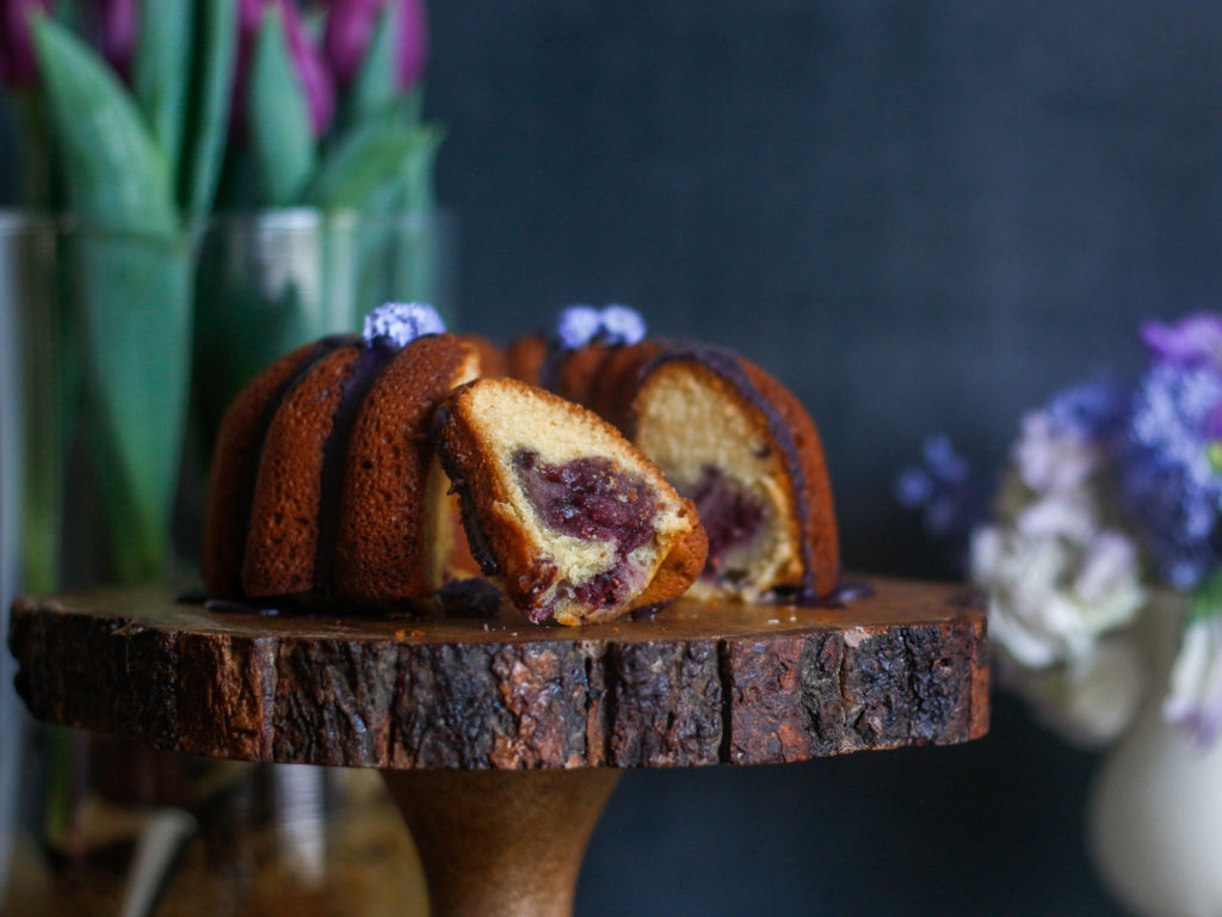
Camera distance of the sliced bundt cake at (562, 504), in cm? A rough figure will do.
66 centimetres.
Find the depth of the surface at (779, 445). Report lengths in cm. A rough figure will do.
72 centimetres.
Which is the far one, the surface at (592, 690) or the surface at (73, 81)?
The surface at (73, 81).
What's the distance from my viewpoint to the surface at (290, 451), in cm? A rough figure will do.
69 centimetres.
distance the surface at (73, 81) and the sliced bundt cake at (562, 504)
Report lengths in cm. A rough figure will do.
30 centimetres.
